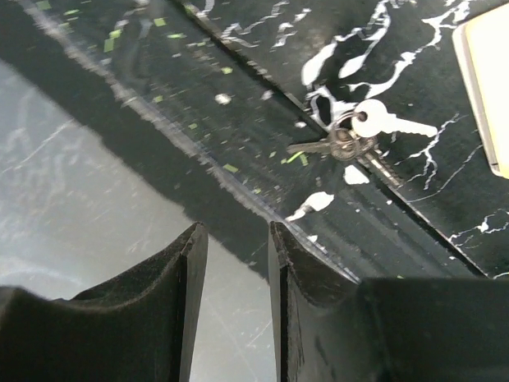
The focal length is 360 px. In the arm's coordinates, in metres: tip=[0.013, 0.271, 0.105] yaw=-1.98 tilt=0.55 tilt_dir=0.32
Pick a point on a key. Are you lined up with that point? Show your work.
Key: pixel (353, 135)
Where the gripper would land: (293, 155)
Offset right in the image ≈ 0.035 m
Offset up in the image ≈ 0.017 m
Image right, in the arm's axes = (cos(yaw), sin(yaw)) = (cos(-1.98), sin(-1.98)) = (-0.398, -0.917)
Image up, in the arm's axes = (-sin(yaw), cos(yaw)) = (0.917, -0.398)
Move = offset right × image right + offset up × image up = 0.035 × (-0.398, -0.917) + 0.017 × (0.917, -0.398) = (0.002, -0.039) m
New position = tip + move = (0.013, 0.271) + (0.002, -0.039) = (0.015, 0.232) m
Length of the move = √(0.002² + (-0.039)²) = 0.039 m
Lined up (within 0.02 m)? 0.039 ≥ 0.02, so no
